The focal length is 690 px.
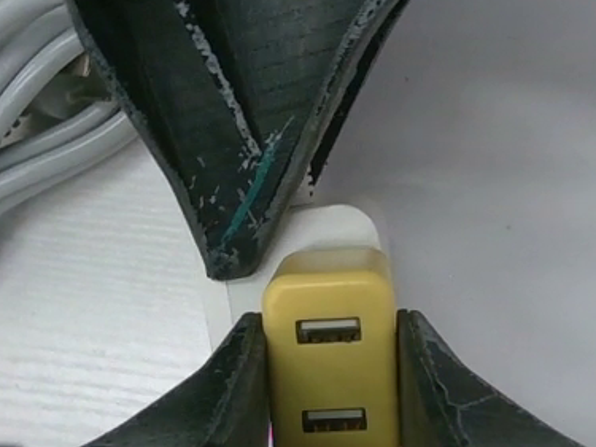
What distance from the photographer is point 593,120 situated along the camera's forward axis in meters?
0.224

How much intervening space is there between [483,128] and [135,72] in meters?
0.122

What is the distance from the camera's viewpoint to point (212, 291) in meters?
0.183

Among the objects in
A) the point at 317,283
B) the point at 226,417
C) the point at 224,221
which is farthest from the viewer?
the point at 224,221

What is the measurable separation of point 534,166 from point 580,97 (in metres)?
0.028

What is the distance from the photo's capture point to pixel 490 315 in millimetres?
223

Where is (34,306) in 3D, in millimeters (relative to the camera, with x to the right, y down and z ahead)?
(-87, 28, 234)

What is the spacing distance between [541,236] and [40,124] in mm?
165

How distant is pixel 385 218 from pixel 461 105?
0.046 m

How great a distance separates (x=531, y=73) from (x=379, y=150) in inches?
2.25

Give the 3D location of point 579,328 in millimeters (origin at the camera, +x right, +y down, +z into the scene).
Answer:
(93, 35, 220)

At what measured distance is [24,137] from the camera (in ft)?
0.728

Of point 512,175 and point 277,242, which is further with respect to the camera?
point 512,175

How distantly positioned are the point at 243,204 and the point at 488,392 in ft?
0.274

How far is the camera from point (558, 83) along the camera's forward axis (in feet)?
0.739

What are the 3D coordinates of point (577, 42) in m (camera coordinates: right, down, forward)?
(0.094, -0.061, 0.225)

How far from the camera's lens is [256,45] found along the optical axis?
0.477 feet

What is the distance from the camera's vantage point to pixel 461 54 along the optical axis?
228 mm

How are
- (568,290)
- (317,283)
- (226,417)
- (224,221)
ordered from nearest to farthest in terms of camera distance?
(226,417)
(317,283)
(224,221)
(568,290)

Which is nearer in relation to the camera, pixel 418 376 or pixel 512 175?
pixel 418 376

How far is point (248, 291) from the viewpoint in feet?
0.582

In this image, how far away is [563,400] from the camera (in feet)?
0.720
